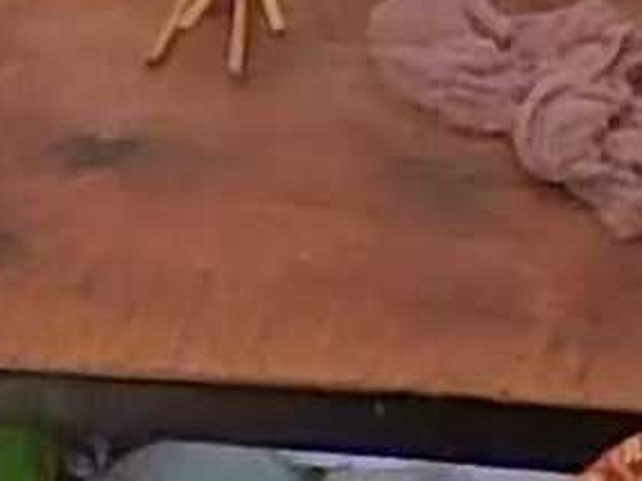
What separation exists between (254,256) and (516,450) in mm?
123

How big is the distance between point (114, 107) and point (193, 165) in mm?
53

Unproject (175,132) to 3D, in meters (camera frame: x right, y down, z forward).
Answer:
(-0.057, -0.043, 0.690)

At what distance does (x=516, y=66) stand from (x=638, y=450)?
12.97 inches

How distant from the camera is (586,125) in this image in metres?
0.643

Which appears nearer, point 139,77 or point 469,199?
point 469,199

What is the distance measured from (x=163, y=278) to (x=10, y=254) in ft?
0.204

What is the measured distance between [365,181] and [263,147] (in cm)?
4.5

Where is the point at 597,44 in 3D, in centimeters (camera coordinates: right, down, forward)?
(10.8, -7.7, 66.1)

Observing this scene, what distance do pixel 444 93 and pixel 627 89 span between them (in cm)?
7.4

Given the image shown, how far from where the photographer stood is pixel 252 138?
0.683 m

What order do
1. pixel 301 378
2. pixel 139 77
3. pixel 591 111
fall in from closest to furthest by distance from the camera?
pixel 301 378 → pixel 591 111 → pixel 139 77

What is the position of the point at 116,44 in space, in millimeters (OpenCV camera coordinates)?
(-87, -84, 746)

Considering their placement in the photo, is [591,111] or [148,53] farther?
[148,53]

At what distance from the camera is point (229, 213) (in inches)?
25.58

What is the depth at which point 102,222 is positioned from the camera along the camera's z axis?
65.4cm

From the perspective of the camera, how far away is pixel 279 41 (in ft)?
2.321

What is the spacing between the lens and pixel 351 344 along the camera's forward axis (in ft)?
1.931

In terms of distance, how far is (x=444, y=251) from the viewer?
622mm

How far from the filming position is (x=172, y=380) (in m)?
0.594

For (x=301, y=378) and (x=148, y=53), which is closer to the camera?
(x=301, y=378)

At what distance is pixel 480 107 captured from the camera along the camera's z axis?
26.46 inches

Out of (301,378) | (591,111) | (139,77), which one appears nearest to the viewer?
(301,378)
